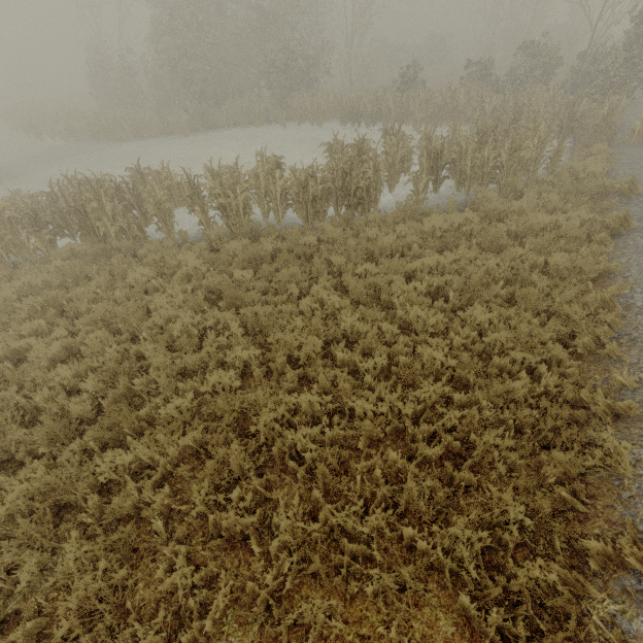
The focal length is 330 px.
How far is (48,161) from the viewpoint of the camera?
72.9 feet

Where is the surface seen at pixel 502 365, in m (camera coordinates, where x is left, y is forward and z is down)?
(-3.03, 5.50, 0.73)

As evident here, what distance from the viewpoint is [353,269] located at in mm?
8068

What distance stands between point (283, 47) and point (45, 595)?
97.4 ft

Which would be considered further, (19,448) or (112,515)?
(19,448)

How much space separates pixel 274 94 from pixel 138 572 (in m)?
29.3

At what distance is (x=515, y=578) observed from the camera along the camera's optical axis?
11.3ft

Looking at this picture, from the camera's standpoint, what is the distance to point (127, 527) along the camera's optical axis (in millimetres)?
3988

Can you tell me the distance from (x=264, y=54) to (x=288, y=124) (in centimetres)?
471

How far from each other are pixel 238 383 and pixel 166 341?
247 centimetres

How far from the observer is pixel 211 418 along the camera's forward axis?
5.53 m

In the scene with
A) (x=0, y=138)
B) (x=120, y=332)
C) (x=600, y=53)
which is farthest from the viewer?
(x=0, y=138)

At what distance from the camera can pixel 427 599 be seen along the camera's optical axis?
338 cm

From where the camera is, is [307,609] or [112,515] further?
[112,515]

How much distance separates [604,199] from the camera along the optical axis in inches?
381

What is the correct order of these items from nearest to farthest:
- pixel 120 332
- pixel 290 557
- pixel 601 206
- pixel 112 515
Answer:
pixel 290 557 → pixel 112 515 → pixel 120 332 → pixel 601 206

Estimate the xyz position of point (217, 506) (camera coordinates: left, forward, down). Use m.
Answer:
(1.36, 4.32, 2.43)

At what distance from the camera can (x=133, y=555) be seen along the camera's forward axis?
4114 millimetres

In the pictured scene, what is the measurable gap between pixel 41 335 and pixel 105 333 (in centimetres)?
202

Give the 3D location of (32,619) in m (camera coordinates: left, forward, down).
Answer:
(3.23, 3.68, 3.34)

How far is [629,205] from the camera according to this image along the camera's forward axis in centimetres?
880

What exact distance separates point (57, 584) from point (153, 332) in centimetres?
444

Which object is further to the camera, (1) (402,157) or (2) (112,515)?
(1) (402,157)
